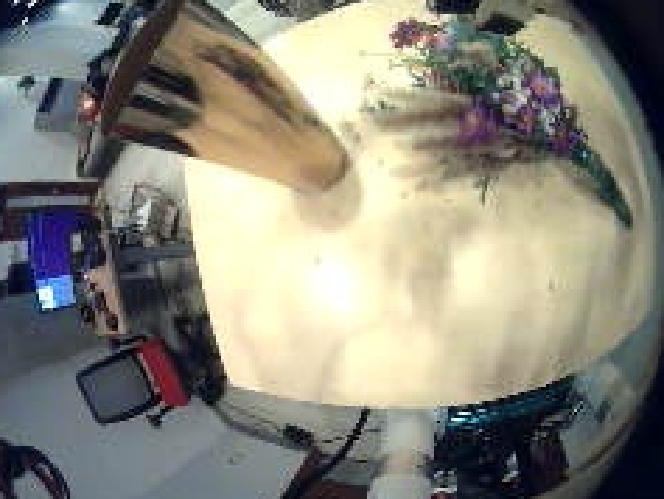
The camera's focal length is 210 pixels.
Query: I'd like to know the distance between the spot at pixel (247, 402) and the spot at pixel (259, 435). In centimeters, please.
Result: roughly 41.9 centimeters
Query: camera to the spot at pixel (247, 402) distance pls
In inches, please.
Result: roughly 54.0 inches
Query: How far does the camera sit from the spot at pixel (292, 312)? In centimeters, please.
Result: roughly 35.3 centimeters
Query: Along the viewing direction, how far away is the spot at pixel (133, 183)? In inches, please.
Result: roughly 67.1 inches
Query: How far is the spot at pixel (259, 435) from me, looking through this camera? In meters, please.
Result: roughly 1.379 meters
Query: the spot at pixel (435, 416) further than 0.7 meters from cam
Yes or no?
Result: no
